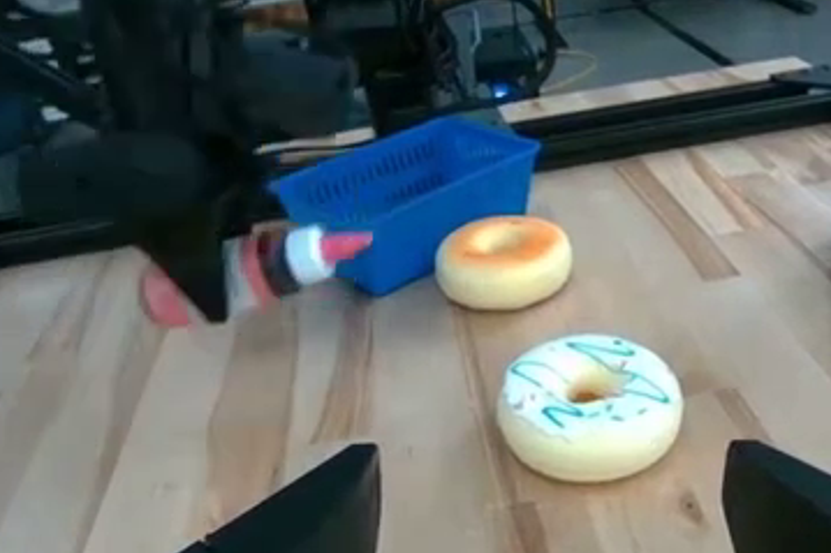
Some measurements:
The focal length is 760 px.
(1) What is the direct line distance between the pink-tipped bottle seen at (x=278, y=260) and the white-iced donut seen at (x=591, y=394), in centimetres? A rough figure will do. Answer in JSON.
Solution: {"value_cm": 17}
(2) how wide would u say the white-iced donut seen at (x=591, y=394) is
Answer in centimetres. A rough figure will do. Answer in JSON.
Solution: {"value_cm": 8}
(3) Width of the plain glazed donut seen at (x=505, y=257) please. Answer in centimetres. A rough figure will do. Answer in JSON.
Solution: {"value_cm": 8}
